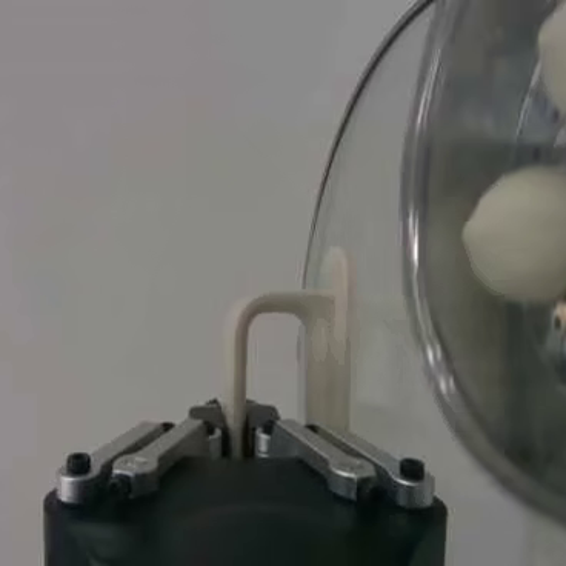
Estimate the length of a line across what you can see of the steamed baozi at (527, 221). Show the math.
True size ≈ 7.9 cm
Edge pixels: (527, 168), (527, 302)
Size in pixels = 302 − 168 = 134 px
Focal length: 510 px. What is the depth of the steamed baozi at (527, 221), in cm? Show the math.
Depth = focal length × true size ÷ size in pixels = 510 × 7.9 ÷ 134 = 30.1 cm
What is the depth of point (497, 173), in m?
0.309
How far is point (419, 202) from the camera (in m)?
0.322
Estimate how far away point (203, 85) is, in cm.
51.9
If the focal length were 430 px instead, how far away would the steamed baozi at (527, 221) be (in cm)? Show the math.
Depth = focal length × true size ÷ size in pixels = 430 × 7.9 ÷ 134 = 25.4 cm
